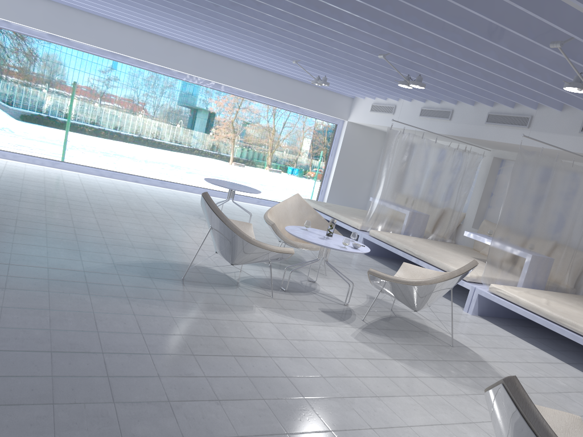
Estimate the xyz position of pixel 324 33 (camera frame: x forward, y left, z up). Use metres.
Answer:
(5.21, -0.34, 1.91)

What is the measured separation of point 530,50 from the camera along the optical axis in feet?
13.6

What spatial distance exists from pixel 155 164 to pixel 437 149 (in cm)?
571

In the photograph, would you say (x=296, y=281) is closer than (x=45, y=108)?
Yes

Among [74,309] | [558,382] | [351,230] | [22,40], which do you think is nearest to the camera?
[74,309]

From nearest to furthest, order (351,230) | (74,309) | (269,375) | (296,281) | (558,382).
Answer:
1. (269,375)
2. (74,309)
3. (558,382)
4. (296,281)
5. (351,230)

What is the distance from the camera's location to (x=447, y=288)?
4172mm

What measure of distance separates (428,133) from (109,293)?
20.1 ft

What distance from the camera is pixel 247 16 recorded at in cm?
520

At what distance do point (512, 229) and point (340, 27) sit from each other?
282 cm

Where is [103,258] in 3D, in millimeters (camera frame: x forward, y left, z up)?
(4220, 1573, -335)

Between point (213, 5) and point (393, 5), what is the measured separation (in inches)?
88.5

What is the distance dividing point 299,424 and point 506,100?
5.51 m

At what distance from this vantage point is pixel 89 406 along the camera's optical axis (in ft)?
7.19

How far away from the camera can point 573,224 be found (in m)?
5.94

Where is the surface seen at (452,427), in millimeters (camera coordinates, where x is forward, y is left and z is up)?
(2832, -906, -1174)

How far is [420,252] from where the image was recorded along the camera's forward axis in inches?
247

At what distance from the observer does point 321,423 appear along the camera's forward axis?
253 cm

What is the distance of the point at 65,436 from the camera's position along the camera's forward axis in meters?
1.97

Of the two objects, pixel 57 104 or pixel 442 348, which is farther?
pixel 57 104

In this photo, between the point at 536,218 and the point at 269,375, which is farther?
the point at 536,218

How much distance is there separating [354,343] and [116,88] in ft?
25.9

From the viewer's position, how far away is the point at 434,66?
18.0 feet
